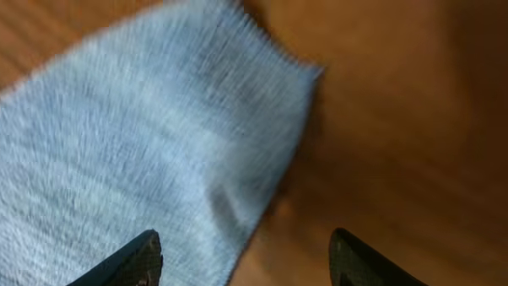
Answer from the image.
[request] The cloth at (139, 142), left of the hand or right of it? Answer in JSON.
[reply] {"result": "left"}
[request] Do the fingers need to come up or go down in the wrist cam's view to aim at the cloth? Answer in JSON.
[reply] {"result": "up"}
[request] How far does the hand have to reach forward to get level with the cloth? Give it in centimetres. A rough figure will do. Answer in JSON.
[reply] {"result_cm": 5}
